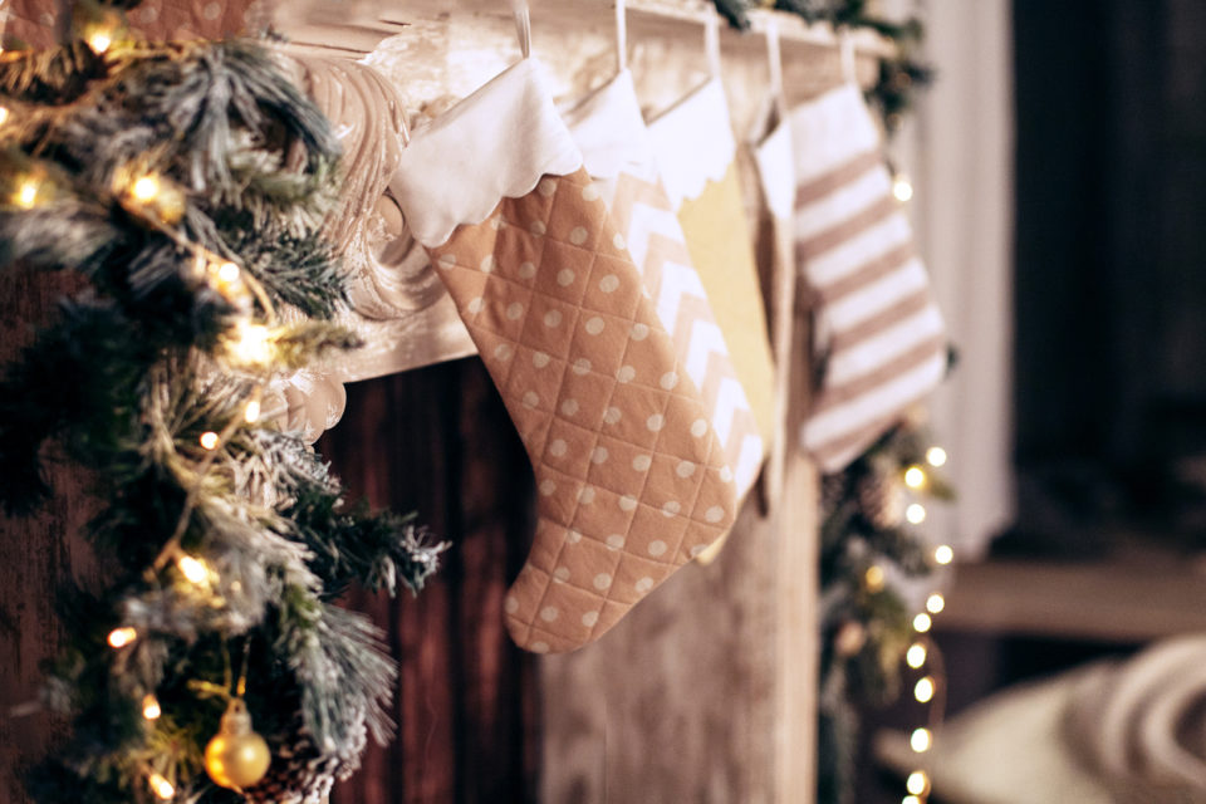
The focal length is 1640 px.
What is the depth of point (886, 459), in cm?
202.5
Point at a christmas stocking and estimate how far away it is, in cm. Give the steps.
Position in the image: (567, 361)
Endpoints: (481, 89), (642, 597)
Span in the image = sqrt((642 - 481)**2 + (597 - 89)**2) = 533 px
Physical span ~ 40.0 cm
Distance from the camera = focal length * physical span / span in the image = 1640 * 40.0 / 533 = 123.1 cm
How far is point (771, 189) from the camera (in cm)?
155.4
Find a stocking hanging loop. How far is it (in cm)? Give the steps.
Position in the image: (774, 65)
Endpoints: (770, 18), (779, 113)
Span in the image = sqrt((779 - 770)**2 + (113 - 18)**2) = 95 px
Physical span ~ 9.3 cm
Distance from the camera = focal length * physical span / span in the image = 1640 * 9.3 / 95 = 160.5 cm
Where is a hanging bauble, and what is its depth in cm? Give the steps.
Position in the image: (236, 750)
Endpoints: (236, 699), (236, 789)
Span in the image = 789 - 699 = 90 px
Physical span ~ 5.4 cm
Distance from the camera = focal length * physical span / span in the image = 1640 * 5.4 / 90 = 98.4 cm
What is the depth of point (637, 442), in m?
1.232
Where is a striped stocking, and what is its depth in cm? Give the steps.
Position in the image: (858, 282)
Endpoints: (836, 89), (873, 440)
Span in the image = sqrt((873 - 836)**2 + (440 - 89)**2) = 353 px
Physical span ~ 37.5 cm
Distance from the camera = focal length * physical span / span in the image = 1640 * 37.5 / 353 = 174.2 cm
